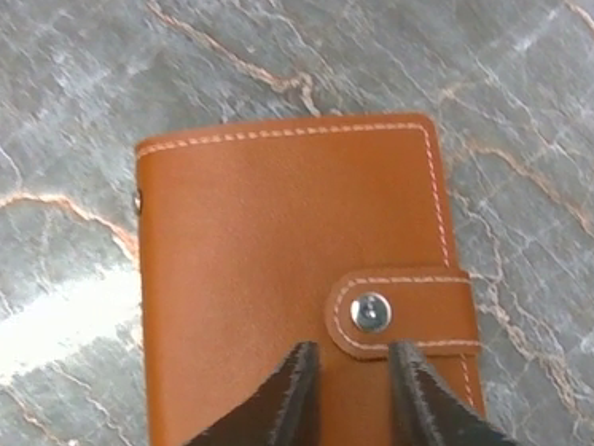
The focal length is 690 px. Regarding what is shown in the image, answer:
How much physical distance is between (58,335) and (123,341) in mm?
16

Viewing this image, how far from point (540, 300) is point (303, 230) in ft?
0.233

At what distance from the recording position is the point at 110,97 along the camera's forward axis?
0.651 feet

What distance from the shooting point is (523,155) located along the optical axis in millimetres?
198

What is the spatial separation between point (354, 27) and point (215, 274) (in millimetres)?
89

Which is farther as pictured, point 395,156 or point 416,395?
point 395,156

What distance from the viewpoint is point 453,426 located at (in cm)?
9.1

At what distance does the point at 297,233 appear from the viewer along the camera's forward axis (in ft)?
0.555

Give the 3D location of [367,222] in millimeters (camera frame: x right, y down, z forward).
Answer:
(18, 0, 171)

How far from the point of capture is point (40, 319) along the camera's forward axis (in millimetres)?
181

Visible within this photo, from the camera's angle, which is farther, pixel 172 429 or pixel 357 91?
pixel 357 91

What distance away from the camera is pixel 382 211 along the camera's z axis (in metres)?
0.172

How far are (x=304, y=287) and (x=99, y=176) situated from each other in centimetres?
6.7

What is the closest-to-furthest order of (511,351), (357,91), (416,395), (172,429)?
(416,395), (172,429), (511,351), (357,91)

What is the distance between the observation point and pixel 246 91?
0.200 meters

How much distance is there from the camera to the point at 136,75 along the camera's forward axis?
201mm

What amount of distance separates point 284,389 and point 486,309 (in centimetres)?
9.3

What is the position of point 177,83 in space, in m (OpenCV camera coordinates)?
(-0.033, -0.039, 0.200)

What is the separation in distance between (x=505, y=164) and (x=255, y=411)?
12.6 centimetres

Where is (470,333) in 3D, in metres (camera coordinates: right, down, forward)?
(0.043, 0.027, 0.165)

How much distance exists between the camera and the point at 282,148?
17.5 cm

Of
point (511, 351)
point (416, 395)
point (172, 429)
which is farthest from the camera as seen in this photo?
point (511, 351)

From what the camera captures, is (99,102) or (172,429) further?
(99,102)
